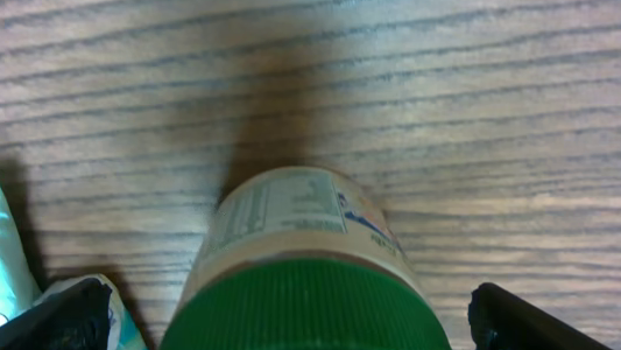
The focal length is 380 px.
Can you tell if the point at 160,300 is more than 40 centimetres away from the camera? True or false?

false

